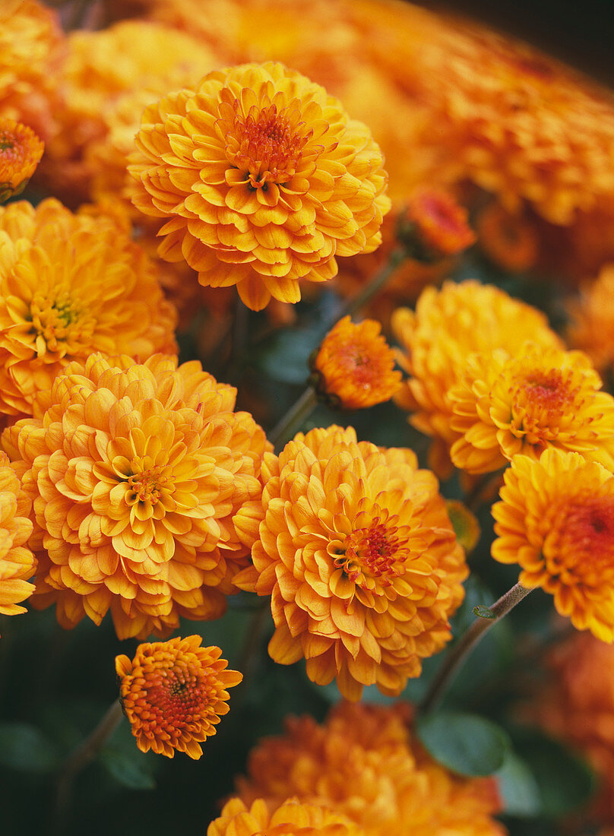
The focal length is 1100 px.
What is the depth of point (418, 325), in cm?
24.9
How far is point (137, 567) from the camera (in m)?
0.185
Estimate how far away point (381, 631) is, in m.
0.191
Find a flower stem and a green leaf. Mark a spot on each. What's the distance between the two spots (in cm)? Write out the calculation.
Flower stem: pixel (469, 645), depth ≈ 21.9 cm
Green leaf: pixel (463, 742), depth ≈ 23.1 cm
Difference across the image ≈ 2.3 cm
Depth difference = 23.1 - 21.9 = 1.2 cm
Distance = sqrt(difference across the image^2 + depth difference^2) = sqrt(2.3^2 + 1.2^2) = 2.6 cm
